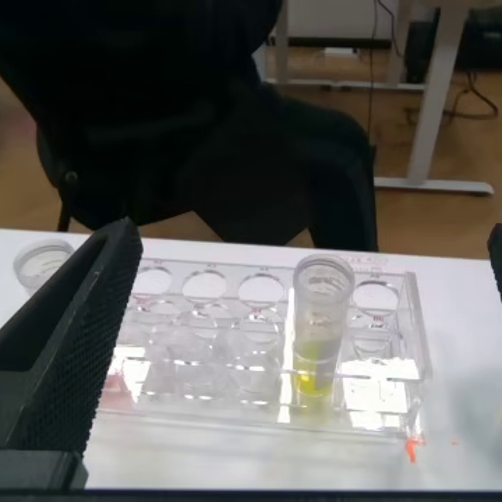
Q1. Can you tell whether the tube at x=318, y=335 is broader than 0.01 m?
A1. Yep.

Q2. how far away is the tube at x=318, y=335 from the camera in this shot
A rough figure will do. Reply in plain English.
A2. Looking through the camera, the tube at x=318, y=335 is about 0.24 m away.

